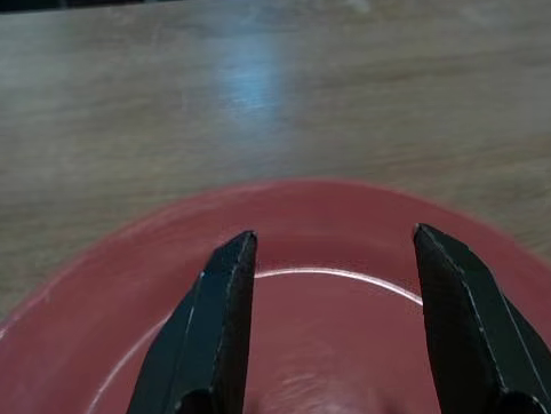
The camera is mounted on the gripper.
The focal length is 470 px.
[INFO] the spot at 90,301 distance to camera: 16.9cm.
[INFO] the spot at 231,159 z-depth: 23.8cm.
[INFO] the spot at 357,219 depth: 19.0cm.
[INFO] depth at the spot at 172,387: 6.8cm.
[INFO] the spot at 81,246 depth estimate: 19.5cm.
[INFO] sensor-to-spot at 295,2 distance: 37.2cm.
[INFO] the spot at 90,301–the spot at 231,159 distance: 9.9cm.
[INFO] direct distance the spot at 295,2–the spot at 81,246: 26.9cm.
